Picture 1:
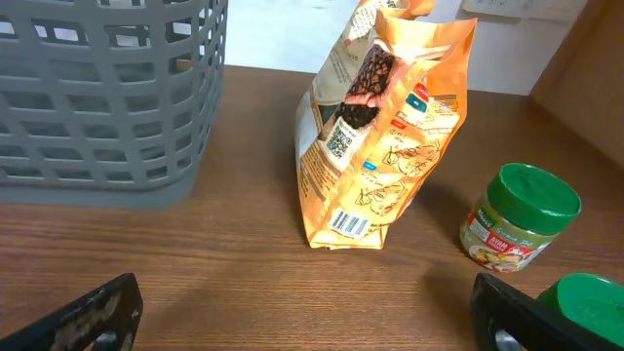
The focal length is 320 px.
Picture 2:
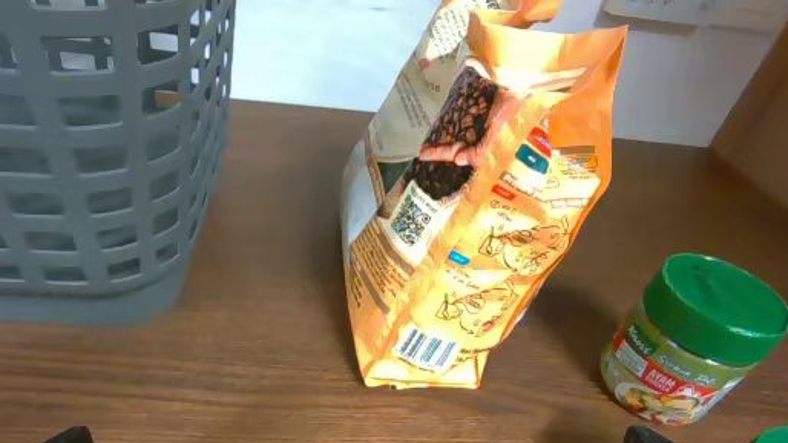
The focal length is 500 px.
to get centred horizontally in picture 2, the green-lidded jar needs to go left.
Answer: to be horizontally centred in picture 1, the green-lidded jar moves left.
